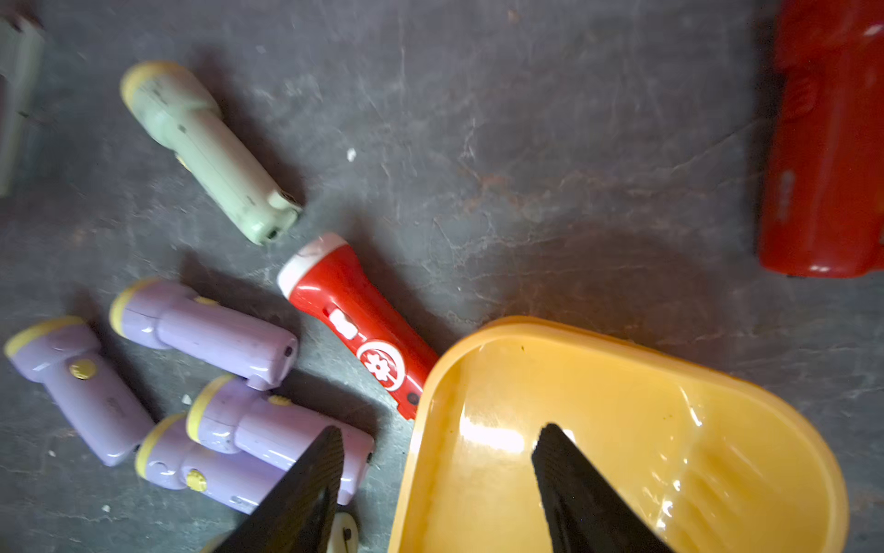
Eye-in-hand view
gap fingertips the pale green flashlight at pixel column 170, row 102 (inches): 9.5
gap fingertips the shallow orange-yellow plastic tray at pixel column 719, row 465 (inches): 6.6
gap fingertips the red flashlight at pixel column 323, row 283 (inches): 4.5
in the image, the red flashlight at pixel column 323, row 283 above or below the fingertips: above
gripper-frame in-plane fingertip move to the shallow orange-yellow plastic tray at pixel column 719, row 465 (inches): right by 5.8, then down by 2.8
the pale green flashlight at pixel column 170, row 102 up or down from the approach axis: up
